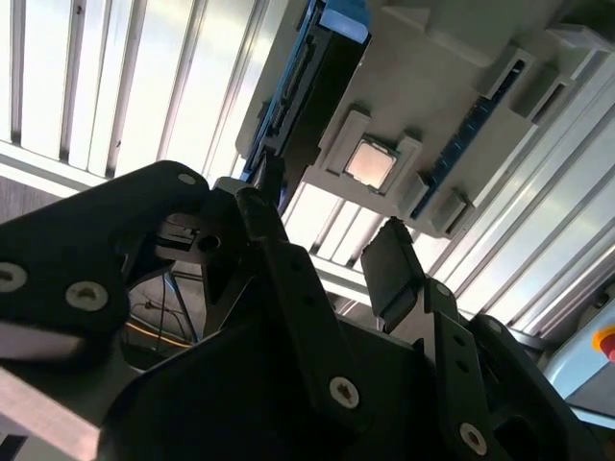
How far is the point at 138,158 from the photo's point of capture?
332 mm

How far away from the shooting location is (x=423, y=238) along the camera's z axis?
0.37 metres

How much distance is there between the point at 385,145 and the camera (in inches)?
12.11

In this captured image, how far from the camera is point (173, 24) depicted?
0.902 feet

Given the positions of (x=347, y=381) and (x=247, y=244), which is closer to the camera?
(x=347, y=381)

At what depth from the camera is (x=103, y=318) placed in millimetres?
61

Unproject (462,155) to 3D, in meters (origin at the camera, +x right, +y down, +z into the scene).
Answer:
(0.128, -0.060, 0.310)

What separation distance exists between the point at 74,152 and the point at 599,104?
0.43 meters

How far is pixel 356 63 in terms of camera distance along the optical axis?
0.14m

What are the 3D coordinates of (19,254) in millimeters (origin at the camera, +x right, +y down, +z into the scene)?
(-49, 4, 64)

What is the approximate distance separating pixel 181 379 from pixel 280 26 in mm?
267

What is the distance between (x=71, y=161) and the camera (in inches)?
13.17

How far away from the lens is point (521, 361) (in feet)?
0.33

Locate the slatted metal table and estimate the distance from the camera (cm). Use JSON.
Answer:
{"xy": [172, 85], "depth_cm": 29.8}

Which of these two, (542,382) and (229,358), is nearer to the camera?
(229,358)

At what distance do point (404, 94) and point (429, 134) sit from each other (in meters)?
0.04

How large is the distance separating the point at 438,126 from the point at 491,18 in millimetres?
163

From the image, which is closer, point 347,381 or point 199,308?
point 347,381
